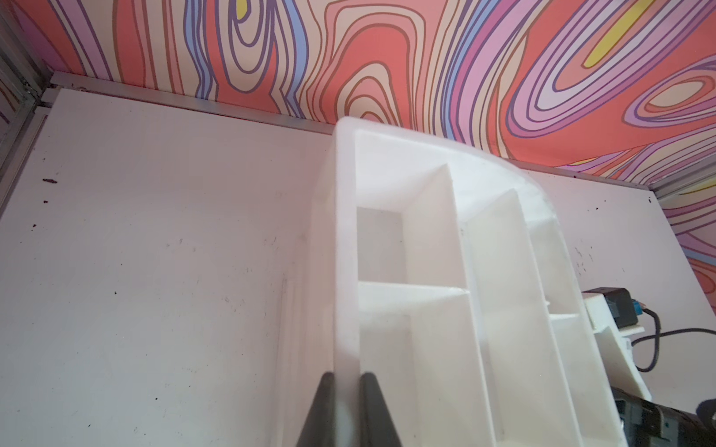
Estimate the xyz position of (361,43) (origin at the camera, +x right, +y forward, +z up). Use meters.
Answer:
(0.003, 0.394, 0.223)

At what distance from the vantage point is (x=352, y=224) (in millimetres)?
119

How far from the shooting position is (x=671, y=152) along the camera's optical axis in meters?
0.633

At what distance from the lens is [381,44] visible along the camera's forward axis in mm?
396

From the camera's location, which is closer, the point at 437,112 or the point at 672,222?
the point at 437,112

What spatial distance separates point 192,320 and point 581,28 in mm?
584

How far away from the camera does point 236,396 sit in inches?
11.78

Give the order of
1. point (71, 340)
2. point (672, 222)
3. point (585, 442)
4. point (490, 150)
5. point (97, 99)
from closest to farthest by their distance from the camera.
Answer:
point (585, 442) < point (71, 340) < point (97, 99) < point (490, 150) < point (672, 222)

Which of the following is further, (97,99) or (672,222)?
(672,222)

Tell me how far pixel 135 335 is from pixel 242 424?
5.39 inches

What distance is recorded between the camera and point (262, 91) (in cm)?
44.1

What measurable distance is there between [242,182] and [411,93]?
0.936 feet

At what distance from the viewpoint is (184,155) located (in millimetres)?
380

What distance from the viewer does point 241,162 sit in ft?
1.320

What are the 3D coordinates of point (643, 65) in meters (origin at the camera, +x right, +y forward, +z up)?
(0.418, 0.453, 0.218)

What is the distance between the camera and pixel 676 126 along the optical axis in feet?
1.867

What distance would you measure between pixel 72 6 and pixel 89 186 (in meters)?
0.194

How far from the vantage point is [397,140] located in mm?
160

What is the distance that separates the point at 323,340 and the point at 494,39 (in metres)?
0.442

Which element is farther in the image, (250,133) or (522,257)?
(250,133)

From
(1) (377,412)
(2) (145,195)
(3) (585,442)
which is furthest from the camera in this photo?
(2) (145,195)

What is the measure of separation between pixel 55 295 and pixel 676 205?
1122 millimetres

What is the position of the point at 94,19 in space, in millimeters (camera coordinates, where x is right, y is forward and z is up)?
(-313, 338, 227)
